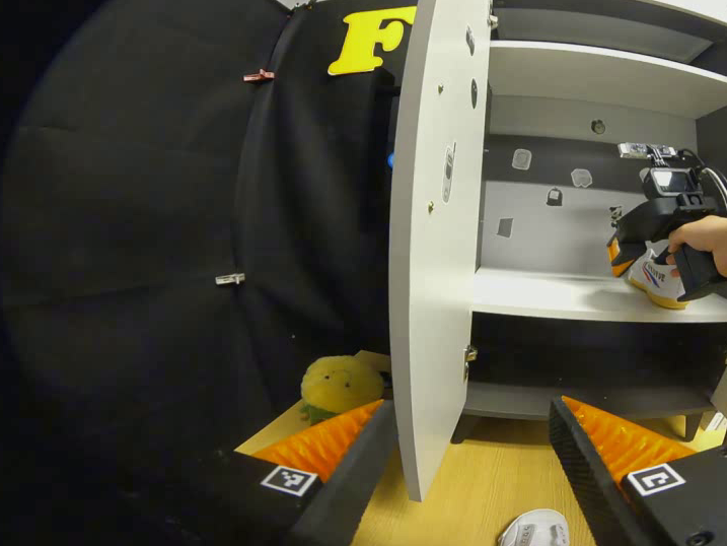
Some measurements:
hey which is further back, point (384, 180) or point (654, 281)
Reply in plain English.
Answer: Comparing point (384, 180) with point (654, 281), the object at greater depth is point (384, 180).
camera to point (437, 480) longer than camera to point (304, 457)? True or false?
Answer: True
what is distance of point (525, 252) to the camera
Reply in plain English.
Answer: The picture puts point (525, 252) at a depth of 25.0 inches.
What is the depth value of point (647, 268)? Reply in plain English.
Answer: Judging by eye, point (647, 268) is 15.1 inches from the camera.
